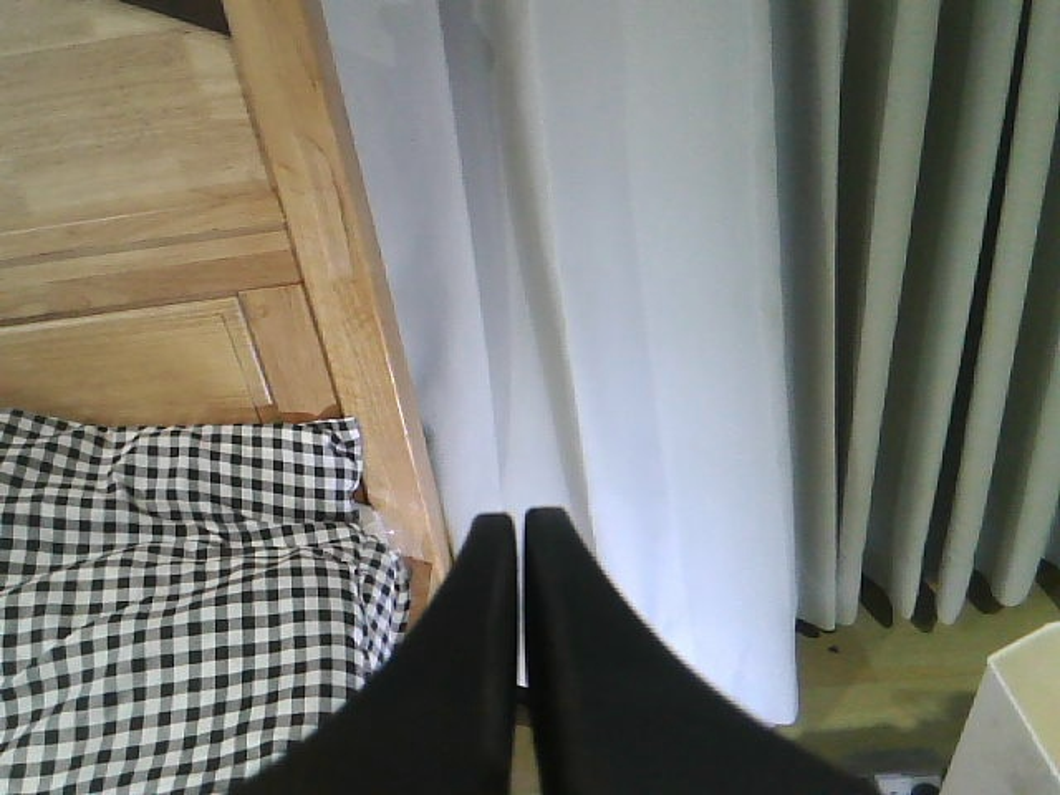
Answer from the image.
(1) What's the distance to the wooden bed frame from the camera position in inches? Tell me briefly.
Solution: Seen from the camera, the wooden bed frame lies at a depth of 29.1 inches.
